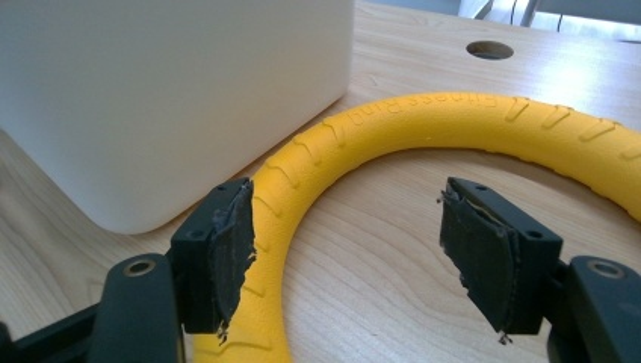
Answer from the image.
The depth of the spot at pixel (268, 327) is 14 centimetres.
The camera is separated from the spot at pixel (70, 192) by 18 centimetres.
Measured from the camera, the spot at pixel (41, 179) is 27 centimetres away.
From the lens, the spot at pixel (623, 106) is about 28 centimetres away.
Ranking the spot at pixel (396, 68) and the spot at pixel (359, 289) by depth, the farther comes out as the spot at pixel (396, 68).
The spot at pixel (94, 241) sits 22 centimetres from the camera.
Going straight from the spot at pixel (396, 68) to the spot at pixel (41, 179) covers 34 centimetres.
